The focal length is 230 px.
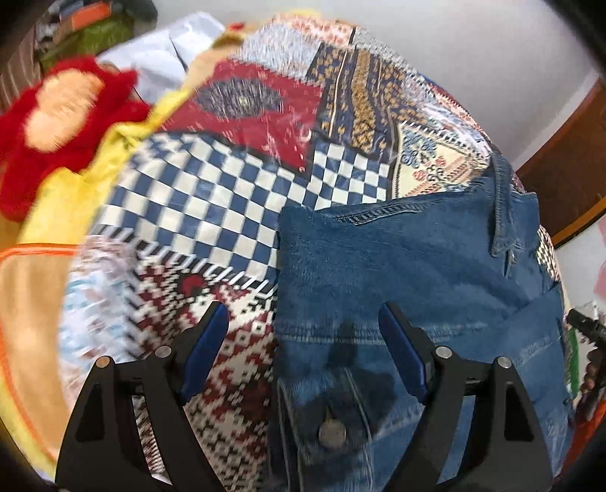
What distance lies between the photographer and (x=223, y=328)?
0.103m

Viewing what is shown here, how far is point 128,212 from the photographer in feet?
0.387

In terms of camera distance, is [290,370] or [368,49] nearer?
[290,370]

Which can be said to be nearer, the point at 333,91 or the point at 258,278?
the point at 258,278

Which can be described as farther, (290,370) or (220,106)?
(220,106)

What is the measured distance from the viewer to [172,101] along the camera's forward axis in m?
0.199

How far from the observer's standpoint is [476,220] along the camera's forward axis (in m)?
0.191

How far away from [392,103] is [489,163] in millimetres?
172

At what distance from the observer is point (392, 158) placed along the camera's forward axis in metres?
0.232

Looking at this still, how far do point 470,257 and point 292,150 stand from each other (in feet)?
0.655

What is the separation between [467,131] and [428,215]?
0.241 m

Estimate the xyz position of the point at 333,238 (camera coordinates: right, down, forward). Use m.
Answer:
(0.023, -0.004, 0.178)

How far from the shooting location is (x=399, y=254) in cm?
17.6

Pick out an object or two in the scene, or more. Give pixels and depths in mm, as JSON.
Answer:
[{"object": "metal button", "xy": [332, 435], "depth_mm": 102}, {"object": "blue denim jacket", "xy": [409, 273], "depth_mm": 169}]

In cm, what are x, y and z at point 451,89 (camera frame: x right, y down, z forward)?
(96.4, -101.2, 103.9)

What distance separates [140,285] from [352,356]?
144 millimetres

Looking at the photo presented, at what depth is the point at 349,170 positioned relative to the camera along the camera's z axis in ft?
0.738

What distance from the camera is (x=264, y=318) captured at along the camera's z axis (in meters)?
0.166
